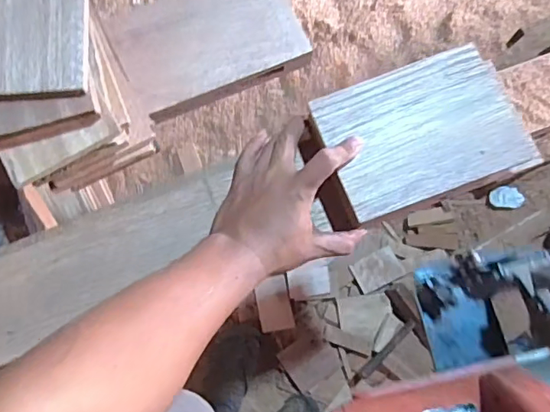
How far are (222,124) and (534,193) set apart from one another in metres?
0.760

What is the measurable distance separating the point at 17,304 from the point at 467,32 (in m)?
1.291

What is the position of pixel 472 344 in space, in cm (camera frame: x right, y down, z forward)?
(17.4, 12.3, 47.2)

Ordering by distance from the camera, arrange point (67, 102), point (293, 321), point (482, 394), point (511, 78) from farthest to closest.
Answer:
point (293, 321) > point (511, 78) > point (67, 102) > point (482, 394)

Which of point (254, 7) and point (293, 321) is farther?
point (293, 321)

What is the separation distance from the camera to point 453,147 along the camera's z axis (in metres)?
0.512

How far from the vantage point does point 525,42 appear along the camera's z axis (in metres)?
1.201

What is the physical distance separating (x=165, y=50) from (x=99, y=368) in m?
0.398

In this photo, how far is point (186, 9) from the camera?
60.5cm

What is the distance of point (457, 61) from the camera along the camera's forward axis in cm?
53.3

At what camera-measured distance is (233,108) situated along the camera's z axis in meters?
1.374

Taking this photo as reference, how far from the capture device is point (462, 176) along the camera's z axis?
511 mm

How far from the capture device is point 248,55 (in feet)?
1.924

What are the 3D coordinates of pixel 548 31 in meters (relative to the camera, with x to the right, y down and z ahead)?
(0.592, -0.379, 1.171)

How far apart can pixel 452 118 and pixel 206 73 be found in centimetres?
26.5

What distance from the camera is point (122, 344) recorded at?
32.0cm

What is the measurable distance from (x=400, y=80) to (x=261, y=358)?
2.947 ft

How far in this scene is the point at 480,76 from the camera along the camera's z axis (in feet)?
1.725

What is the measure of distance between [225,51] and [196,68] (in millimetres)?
38

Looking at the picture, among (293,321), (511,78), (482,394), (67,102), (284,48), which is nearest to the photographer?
(482,394)

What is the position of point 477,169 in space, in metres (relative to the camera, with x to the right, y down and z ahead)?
(0.194, -0.035, 0.513)

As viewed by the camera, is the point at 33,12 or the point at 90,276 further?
the point at 90,276

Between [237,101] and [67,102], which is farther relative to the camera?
[237,101]
